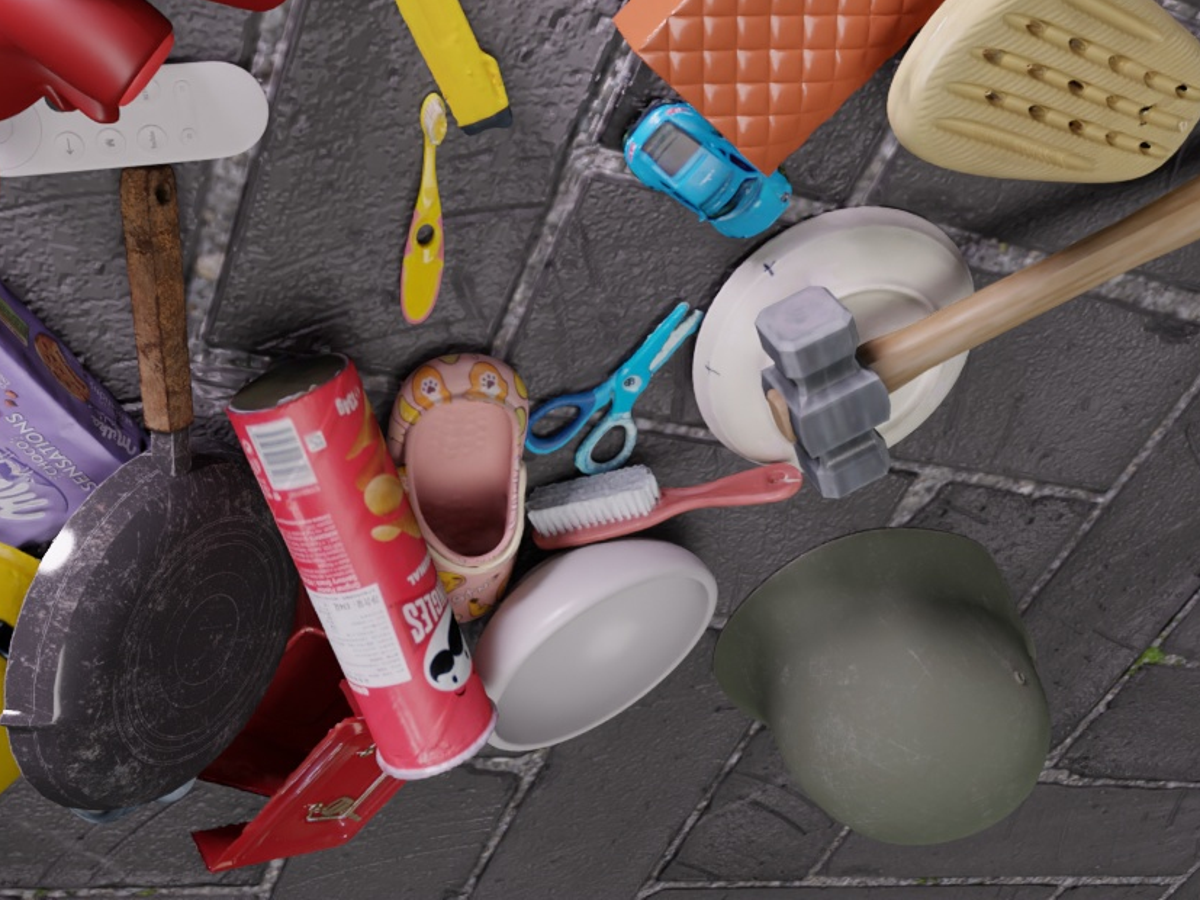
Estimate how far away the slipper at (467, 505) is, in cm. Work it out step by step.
Edge pixels: (469, 352), (460, 624)
Physical size across the view ≈ 15.8 cm
Apparent size = √((469 − 460)² + (624 − 352)²) = 272 px
Focal length ≈ 1330 px
Depth = focal length × physical size ÷ apparent size = 1330 × 15.8 ÷ 272 = 77.3 cm
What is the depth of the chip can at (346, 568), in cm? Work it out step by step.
Edge pixels: (280, 365), (447, 770)
Physical size across the view ≈ 23.5 cm
Apparent size = √((447 − 280)² + (770 − 365)²) = 438 px
Depth = focal length × physical size ÷ apparent size = 1330 × 23.5 ÷ 438 = 71.4 cm
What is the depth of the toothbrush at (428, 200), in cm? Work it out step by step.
Edge pixels: (437, 92), (418, 324)
Physical size across the view ≈ 11.9 cm
Apparent size = √((437 − 418)² + (324 − 92)²) = 233 px
Depth = focal length × physical size ÷ apparent size = 1330 × 11.9 ÷ 233 = 67.9 cm
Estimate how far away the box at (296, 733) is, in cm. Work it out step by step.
Edge pixels: (299, 595), (401, 788)
Physical size across the view ≈ 14.0 cm
Apparent size = √((401 − 299)² + (788 − 595)²) = 218 px
Depth = focal length × physical size ÷ apparent size = 1330 × 14.0 ÷ 218 = 85.4 cm
